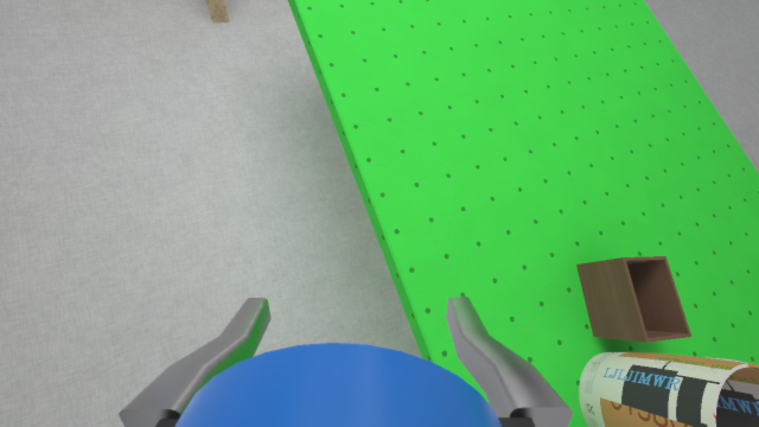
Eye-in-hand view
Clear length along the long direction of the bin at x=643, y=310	0.07 metres
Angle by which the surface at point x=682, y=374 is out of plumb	1°
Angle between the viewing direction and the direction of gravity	22°
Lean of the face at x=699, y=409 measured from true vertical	0°
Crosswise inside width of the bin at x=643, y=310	0.05 metres
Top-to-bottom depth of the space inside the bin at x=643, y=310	0.05 metres
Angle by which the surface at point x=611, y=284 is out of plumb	0°
